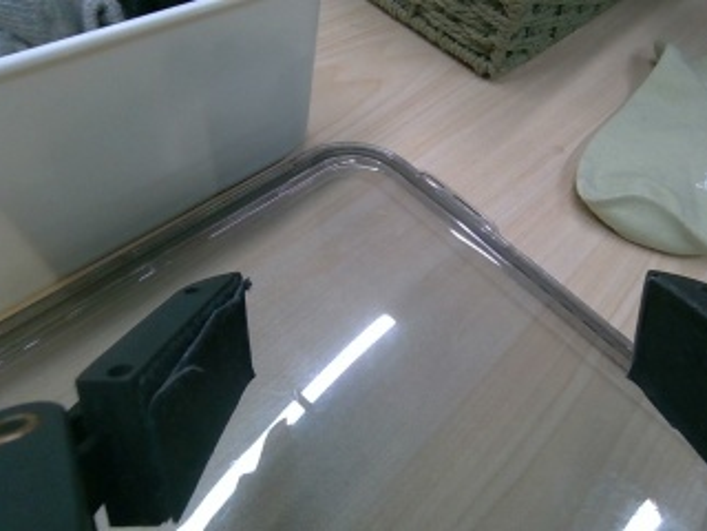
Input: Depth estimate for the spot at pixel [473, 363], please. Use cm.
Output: about 15.7 centimetres
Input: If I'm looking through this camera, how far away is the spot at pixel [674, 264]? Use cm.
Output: about 19.0 centimetres
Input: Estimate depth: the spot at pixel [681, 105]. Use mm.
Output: about 251 millimetres
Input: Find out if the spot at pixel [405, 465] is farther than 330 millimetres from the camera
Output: nope
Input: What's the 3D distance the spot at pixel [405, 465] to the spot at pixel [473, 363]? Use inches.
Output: about 1.6 inches
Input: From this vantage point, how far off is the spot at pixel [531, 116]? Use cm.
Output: about 23.3 centimetres
